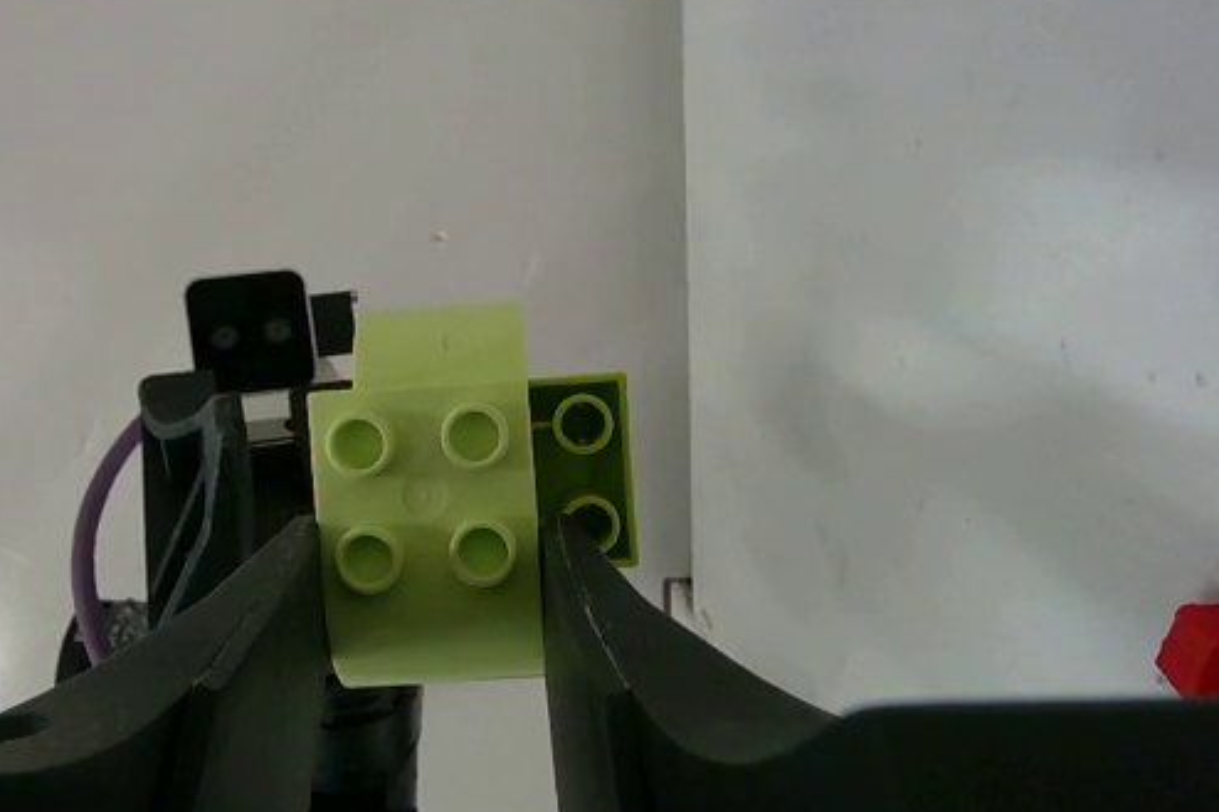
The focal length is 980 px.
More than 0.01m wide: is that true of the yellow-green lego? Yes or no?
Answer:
Yes.
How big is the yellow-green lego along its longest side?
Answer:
Around 0.058m.
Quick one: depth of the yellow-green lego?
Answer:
Around 0.140m.
